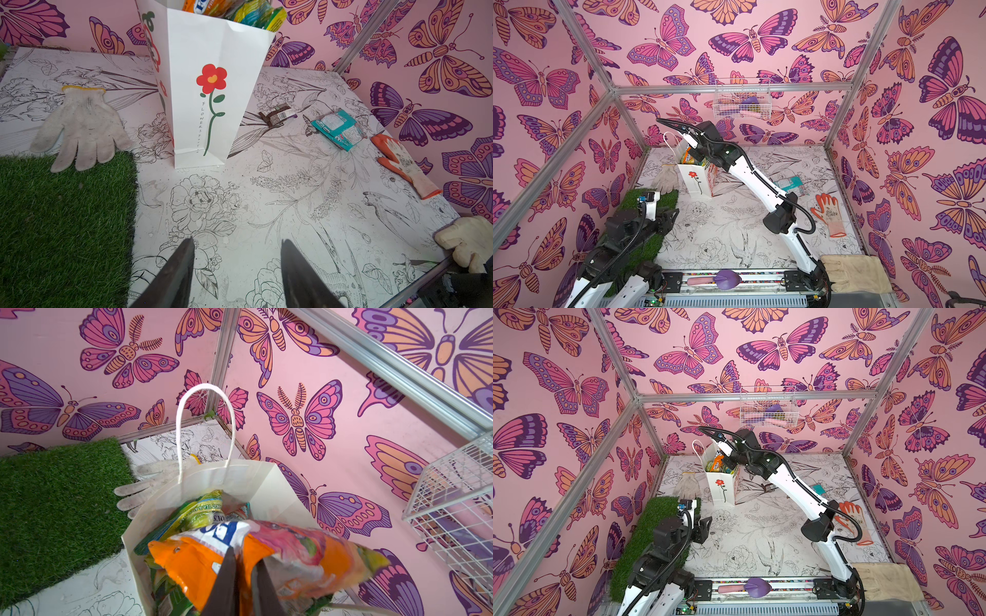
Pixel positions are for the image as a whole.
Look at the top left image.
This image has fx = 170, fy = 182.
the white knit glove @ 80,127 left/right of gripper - Left
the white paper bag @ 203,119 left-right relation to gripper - Left
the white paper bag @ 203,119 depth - 27 cm
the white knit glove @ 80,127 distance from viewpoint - 34 cm
